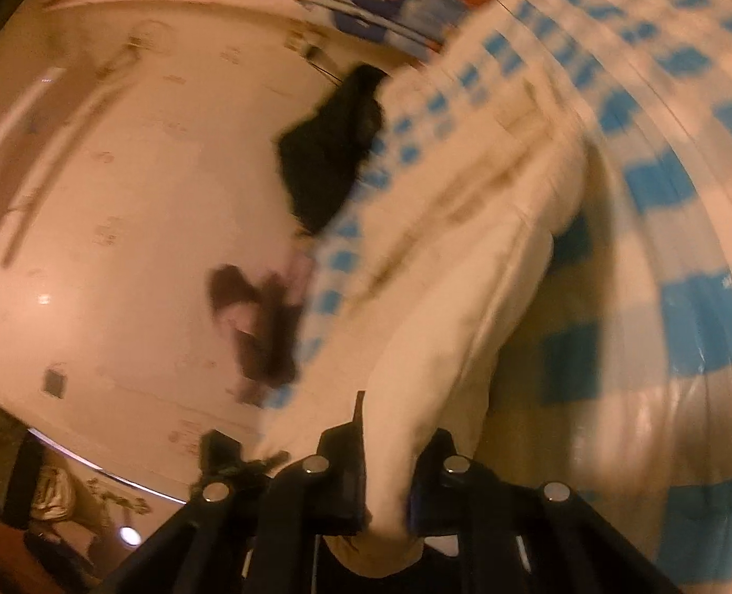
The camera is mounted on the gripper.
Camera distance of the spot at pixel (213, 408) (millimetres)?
839 millimetres
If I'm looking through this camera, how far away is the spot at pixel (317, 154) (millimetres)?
941 millimetres
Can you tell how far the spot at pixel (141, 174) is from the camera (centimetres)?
91.6 centimetres
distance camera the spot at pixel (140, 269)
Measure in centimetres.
85.0 centimetres
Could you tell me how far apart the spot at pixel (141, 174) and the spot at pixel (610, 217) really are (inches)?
51.5 inches
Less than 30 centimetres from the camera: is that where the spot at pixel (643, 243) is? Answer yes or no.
yes
